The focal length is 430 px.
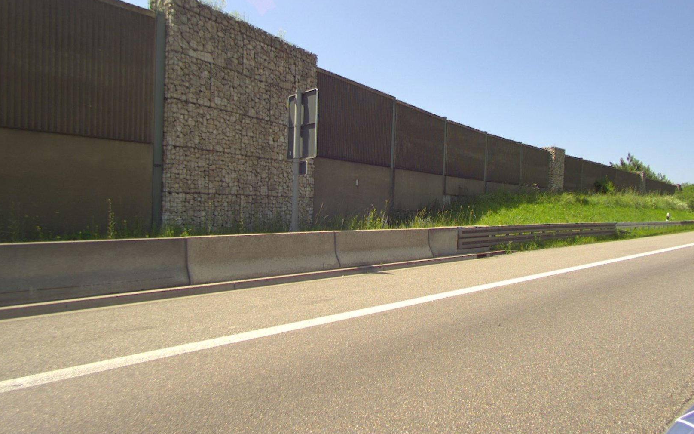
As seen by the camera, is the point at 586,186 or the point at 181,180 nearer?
the point at 181,180

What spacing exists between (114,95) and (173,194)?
2270mm

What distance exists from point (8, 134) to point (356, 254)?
23.8 feet

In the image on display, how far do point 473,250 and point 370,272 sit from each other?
5235mm

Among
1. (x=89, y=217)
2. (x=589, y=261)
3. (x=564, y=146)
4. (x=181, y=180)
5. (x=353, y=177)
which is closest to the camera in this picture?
(x=89, y=217)

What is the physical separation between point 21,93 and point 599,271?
12711 mm

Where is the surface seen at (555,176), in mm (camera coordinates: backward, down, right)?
(-32196, -2910, 15807)

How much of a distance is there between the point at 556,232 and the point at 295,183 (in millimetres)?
12189

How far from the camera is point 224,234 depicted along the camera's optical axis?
364 inches

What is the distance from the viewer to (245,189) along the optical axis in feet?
36.8

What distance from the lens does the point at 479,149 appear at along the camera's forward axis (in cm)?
2431

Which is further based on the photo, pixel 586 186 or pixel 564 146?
pixel 586 186

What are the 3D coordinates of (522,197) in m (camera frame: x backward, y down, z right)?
(-25.80, -1.15, 10.63)

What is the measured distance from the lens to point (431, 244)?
1237cm

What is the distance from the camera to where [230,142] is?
10767 millimetres

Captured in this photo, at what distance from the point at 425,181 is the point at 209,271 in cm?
1366

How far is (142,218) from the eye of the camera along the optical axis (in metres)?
9.22

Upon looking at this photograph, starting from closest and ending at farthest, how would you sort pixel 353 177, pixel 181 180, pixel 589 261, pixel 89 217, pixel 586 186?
pixel 89 217
pixel 181 180
pixel 589 261
pixel 353 177
pixel 586 186

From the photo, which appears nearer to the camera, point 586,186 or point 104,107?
point 104,107

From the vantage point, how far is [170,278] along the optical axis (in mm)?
7463

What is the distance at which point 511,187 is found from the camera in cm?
2559

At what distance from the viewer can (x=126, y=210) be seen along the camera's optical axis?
900 centimetres

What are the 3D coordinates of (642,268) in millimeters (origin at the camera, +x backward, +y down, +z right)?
(-10807, 1254, 7470)
